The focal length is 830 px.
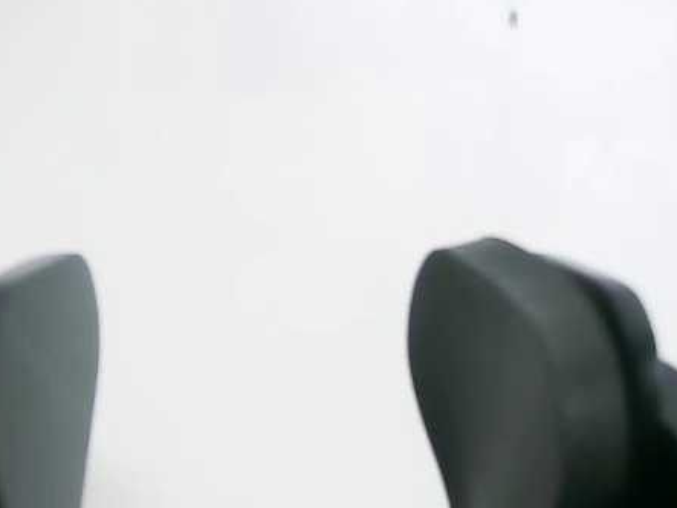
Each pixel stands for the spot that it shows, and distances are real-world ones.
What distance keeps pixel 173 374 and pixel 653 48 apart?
0.461 ft

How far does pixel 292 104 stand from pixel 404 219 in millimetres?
44

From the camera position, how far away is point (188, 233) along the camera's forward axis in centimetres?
20.6

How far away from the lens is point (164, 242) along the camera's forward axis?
205mm

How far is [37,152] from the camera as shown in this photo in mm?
223

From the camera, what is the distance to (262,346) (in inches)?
7.48

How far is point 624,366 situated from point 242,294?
0.420 feet

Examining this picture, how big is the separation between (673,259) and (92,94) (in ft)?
0.501

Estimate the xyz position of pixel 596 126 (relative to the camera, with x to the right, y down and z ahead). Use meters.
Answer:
(0.061, -0.029, 0.206)

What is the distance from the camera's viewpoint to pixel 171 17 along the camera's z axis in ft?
0.775

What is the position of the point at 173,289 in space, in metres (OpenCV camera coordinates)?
(-0.040, 0.009, 0.199)

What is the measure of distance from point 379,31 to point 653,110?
0.071 metres

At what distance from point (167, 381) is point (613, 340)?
129mm

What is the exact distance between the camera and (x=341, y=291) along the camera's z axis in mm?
194

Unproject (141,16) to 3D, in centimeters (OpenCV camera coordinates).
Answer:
(-5.5, -6.5, 23.8)

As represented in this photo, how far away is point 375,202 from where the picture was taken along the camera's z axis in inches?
7.98

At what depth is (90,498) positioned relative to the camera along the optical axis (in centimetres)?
17.8

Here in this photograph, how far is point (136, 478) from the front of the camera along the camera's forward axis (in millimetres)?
180
